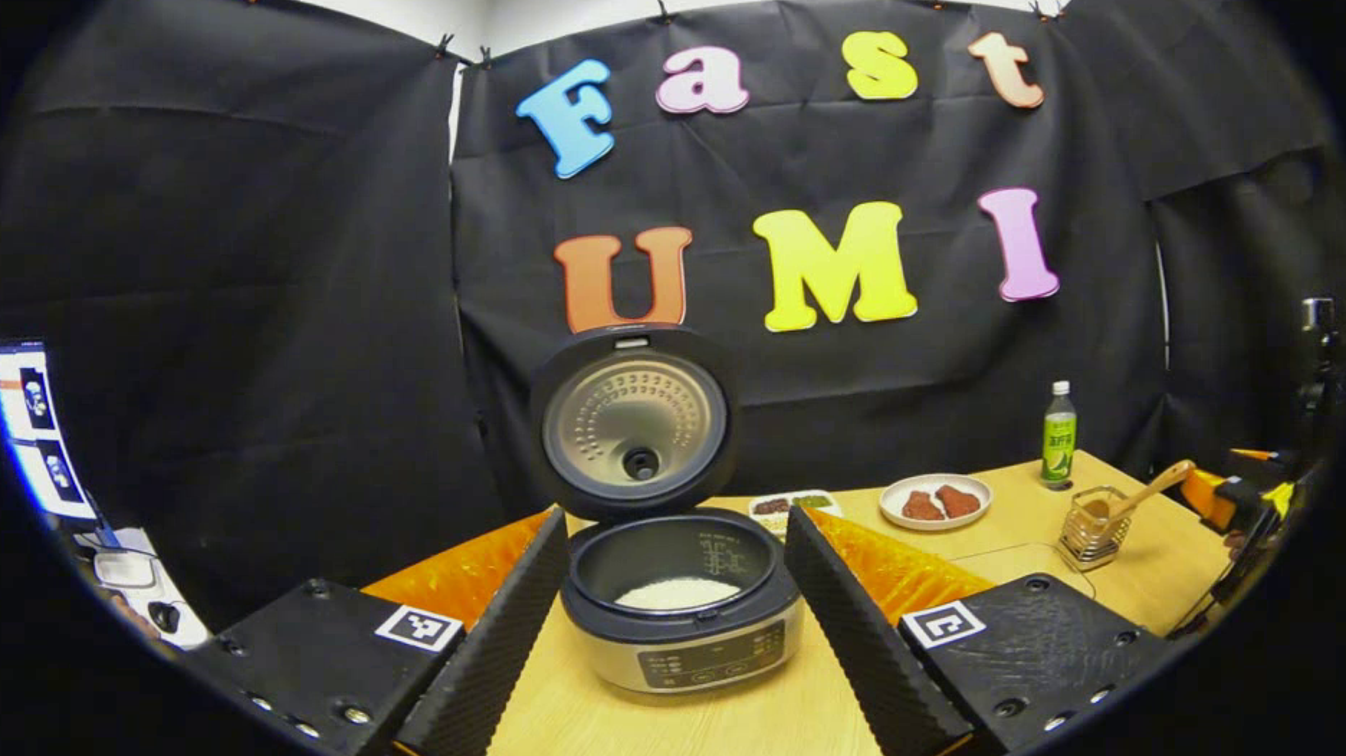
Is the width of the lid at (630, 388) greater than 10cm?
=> yes
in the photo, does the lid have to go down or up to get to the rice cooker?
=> down
